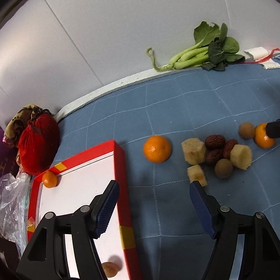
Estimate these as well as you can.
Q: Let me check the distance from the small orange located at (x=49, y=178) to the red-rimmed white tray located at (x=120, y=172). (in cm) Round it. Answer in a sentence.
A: Going straight from the small orange located at (x=49, y=178) to the red-rimmed white tray located at (x=120, y=172) covers 17 cm.
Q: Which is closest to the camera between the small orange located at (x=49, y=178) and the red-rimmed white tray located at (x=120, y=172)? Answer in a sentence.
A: In this photo, of the small orange located at (x=49, y=178) and the red-rimmed white tray located at (x=120, y=172), the one closer to the camera is the red-rimmed white tray.
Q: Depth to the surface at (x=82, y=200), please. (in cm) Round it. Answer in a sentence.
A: The distance between the lens and the surface at (x=82, y=200) is 18 cm.
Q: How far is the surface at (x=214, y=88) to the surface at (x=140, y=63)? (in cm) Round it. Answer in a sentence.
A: The surface at (x=214, y=88) and the surface at (x=140, y=63) are 20 cm apart.
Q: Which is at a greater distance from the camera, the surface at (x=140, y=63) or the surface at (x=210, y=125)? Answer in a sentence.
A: Between the surface at (x=140, y=63) and the surface at (x=210, y=125), the more distant from the lens is the surface at (x=140, y=63).
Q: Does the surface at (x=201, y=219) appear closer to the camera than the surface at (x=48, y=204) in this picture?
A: Yes.
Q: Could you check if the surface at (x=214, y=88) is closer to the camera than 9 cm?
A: No.
